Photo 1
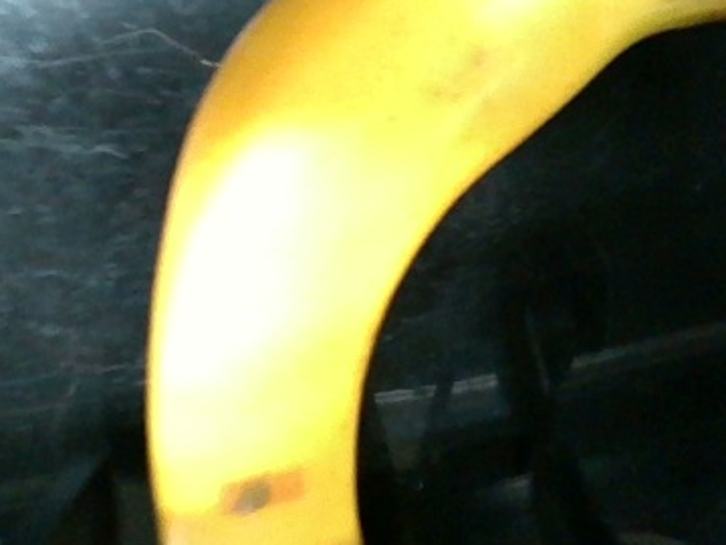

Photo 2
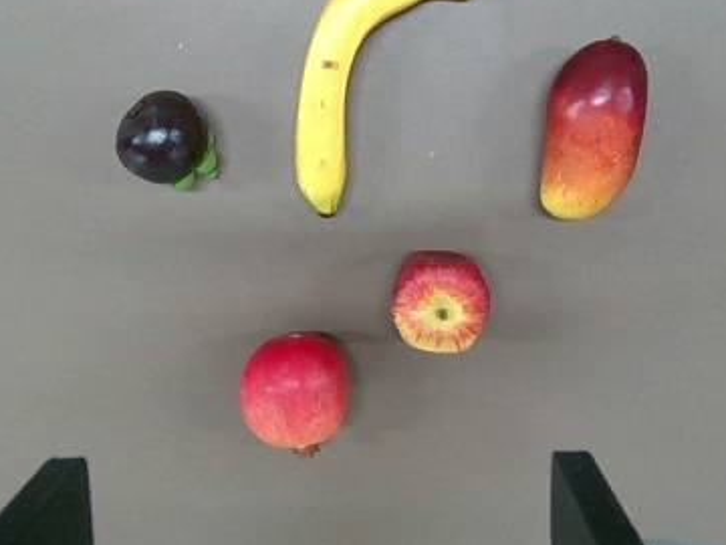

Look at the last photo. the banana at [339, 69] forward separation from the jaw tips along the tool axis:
35.8 centimeters
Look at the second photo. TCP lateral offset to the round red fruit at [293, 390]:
left: 4.5 centimeters
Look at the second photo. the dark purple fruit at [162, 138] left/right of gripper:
left
